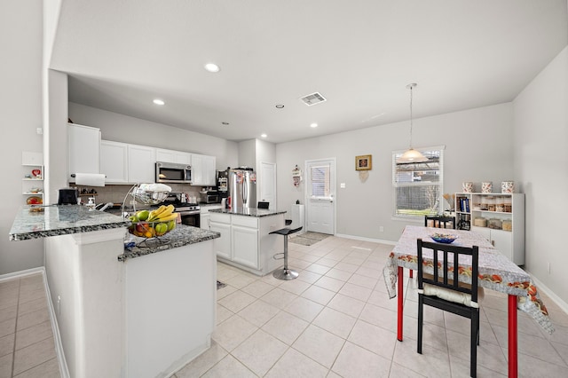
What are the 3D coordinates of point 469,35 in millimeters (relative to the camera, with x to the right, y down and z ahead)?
(1776, -1470, 1979)

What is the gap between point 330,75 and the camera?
267cm

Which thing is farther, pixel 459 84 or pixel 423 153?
pixel 423 153

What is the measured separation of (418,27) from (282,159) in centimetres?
487

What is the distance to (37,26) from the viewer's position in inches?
123

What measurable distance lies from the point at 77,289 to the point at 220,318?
137 cm

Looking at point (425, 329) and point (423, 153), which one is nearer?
point (425, 329)

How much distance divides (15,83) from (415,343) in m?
6.04

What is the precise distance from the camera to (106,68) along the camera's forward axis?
247 centimetres

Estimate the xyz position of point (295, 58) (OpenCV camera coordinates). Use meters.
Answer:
(0.12, -1.46, 2.31)

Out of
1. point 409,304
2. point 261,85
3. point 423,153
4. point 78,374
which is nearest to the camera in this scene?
point 78,374

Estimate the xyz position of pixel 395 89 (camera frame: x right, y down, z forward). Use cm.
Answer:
(164, -147, 305)

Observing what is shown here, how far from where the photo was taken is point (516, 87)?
305 centimetres

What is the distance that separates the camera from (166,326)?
58.1 inches

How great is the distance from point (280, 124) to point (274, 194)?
2554mm

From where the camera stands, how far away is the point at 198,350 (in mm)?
1690

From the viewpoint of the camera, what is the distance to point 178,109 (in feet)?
12.4

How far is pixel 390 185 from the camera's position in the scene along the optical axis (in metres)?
4.73

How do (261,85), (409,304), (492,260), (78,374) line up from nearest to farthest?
1. (78,374)
2. (492,260)
3. (409,304)
4. (261,85)

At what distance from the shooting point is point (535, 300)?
1342 millimetres

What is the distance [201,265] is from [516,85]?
4.75m

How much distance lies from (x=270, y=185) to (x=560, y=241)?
5.52 meters

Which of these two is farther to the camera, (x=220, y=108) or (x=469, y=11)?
(x=220, y=108)
